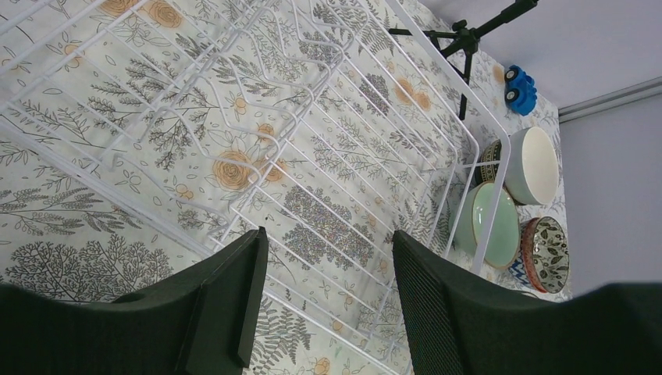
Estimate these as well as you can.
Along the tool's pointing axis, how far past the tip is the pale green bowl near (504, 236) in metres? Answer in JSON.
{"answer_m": 0.185}
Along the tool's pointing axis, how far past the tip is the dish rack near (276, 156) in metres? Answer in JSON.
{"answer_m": 0.173}
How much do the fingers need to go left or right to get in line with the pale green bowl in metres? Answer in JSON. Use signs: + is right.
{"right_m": 0.256}
